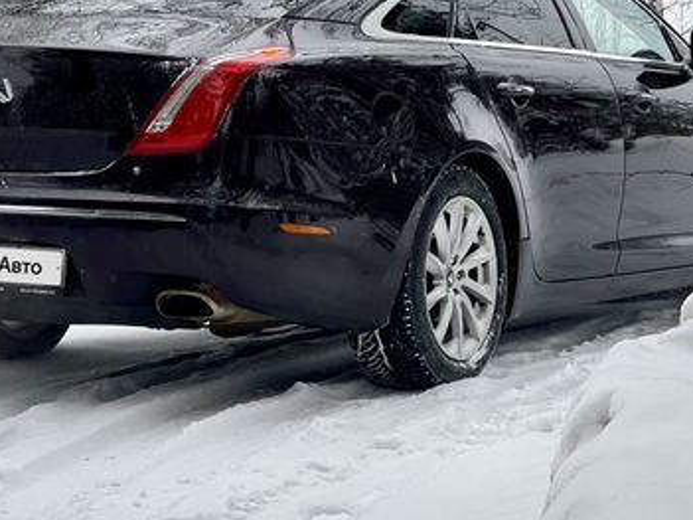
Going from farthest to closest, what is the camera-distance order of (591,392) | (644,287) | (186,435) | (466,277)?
1. (644,287)
2. (466,277)
3. (186,435)
4. (591,392)

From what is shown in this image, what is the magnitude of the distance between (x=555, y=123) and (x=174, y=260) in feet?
5.59

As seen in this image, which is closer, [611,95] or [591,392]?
[591,392]

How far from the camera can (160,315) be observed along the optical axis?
448 centimetres

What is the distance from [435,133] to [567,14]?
128 cm

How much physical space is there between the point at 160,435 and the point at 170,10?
129 cm

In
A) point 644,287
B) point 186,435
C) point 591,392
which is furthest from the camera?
point 644,287

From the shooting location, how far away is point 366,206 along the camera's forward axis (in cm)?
461

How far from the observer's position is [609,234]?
583cm

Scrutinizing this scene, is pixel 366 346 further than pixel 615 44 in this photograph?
No

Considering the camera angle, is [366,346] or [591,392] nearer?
[591,392]

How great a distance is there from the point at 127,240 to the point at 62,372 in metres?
1.18

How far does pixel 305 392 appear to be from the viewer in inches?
196

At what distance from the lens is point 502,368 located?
5436mm

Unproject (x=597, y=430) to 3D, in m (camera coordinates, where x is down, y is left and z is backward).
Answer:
(0.36, -0.53, -3.31)

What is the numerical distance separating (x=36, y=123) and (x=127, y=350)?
1.60m

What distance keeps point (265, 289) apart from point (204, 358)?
1.28 meters

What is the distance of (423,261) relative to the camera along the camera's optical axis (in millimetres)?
4842

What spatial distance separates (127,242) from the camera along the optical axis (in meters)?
4.40

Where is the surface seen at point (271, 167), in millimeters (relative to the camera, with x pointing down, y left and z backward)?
(-262, 212, -4425)

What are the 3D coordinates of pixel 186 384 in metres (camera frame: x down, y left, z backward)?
(0.40, 0.52, -5.18)

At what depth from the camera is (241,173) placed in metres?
4.39

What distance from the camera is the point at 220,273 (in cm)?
440
